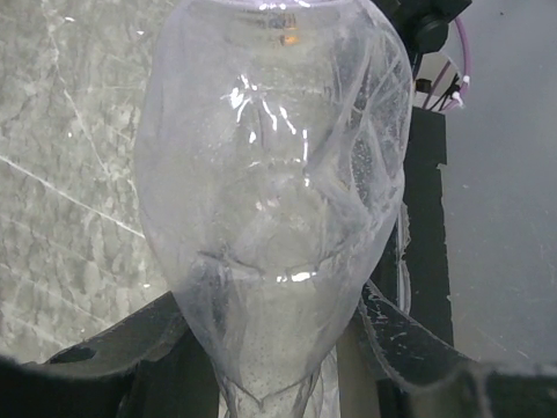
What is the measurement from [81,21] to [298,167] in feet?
1.591

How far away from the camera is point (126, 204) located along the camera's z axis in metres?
0.444

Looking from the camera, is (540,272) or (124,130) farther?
(540,272)

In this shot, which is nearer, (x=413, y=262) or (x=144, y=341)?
(x=144, y=341)

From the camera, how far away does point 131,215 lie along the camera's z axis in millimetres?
441

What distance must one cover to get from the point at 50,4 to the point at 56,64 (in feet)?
0.237

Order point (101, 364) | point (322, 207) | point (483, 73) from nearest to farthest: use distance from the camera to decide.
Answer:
point (101, 364)
point (322, 207)
point (483, 73)

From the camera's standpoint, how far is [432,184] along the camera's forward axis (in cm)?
52.4

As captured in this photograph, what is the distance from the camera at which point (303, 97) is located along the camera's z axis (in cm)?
9.7

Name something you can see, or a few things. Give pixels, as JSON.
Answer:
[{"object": "clear bottle", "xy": [276, 158]}]

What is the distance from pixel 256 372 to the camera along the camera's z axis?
0.350 ft

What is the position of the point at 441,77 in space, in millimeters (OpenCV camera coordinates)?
(194, -157, 582)

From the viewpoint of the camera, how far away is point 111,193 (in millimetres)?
445

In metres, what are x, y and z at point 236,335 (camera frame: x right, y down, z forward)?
(-0.008, 0.026, 0.103)

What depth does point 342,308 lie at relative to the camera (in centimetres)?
10.6

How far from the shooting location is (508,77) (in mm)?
618

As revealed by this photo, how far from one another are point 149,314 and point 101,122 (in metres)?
0.405
